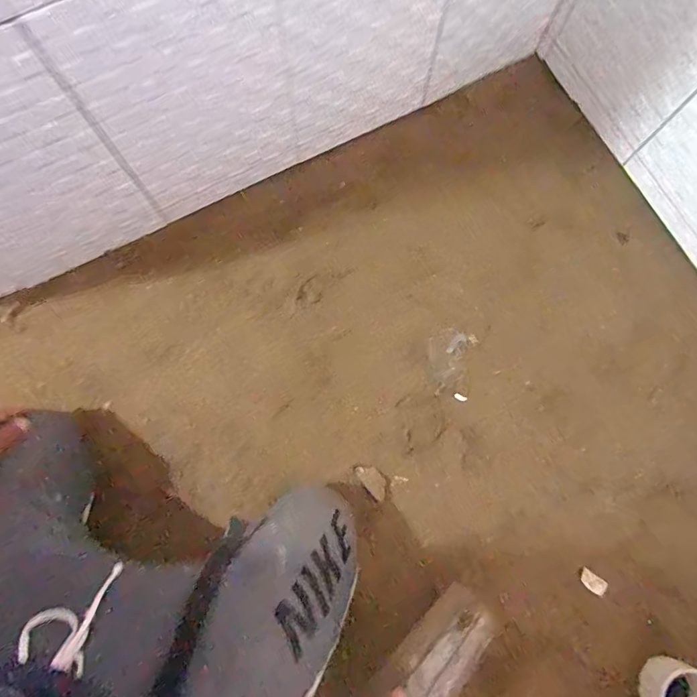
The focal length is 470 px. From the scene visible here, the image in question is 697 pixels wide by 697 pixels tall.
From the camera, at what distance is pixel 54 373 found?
31.69 inches

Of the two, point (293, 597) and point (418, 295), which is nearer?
point (293, 597)

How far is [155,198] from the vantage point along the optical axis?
0.74 m

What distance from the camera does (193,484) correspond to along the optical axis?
75.9 centimetres

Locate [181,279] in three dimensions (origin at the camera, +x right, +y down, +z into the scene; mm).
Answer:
(-293, -121, 830)

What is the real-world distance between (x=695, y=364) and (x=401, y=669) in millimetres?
666

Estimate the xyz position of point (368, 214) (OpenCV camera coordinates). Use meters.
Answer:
(0.035, -0.239, 0.846)

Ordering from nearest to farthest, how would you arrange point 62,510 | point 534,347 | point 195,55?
point 195,55
point 62,510
point 534,347

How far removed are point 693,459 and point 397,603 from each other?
1.738 ft

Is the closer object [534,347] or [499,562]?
[499,562]

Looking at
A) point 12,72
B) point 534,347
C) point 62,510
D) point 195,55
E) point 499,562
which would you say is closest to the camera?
point 12,72

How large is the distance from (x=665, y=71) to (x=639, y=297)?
0.35 metres

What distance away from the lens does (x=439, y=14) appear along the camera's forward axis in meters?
0.69

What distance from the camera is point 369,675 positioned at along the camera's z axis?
0.66 metres

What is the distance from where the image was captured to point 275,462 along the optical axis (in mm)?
772

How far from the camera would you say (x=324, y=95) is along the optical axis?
718 mm

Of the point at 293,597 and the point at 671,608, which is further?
the point at 671,608

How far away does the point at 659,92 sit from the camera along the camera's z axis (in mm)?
755

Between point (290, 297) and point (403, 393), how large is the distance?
0.26m

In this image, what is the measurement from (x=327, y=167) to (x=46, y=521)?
27.29 inches

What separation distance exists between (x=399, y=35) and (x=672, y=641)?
3.231ft

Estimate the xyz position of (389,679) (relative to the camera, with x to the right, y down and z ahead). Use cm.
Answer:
(5.6, 45.1, 64.5)

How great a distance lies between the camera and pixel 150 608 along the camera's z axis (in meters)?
0.52
